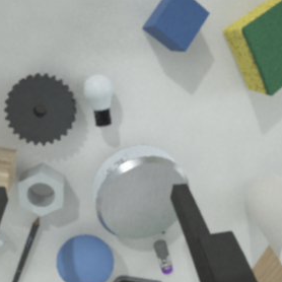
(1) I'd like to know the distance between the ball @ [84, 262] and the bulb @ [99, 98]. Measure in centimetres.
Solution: 14.0 centimetres
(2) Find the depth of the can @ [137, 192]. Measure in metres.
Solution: 0.214 metres
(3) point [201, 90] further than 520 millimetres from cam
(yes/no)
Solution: no
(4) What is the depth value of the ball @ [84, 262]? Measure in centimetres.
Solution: 21.0 centimetres
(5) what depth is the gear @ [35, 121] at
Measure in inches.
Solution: 7.5 inches
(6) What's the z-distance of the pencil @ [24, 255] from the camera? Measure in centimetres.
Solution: 24.0 centimetres
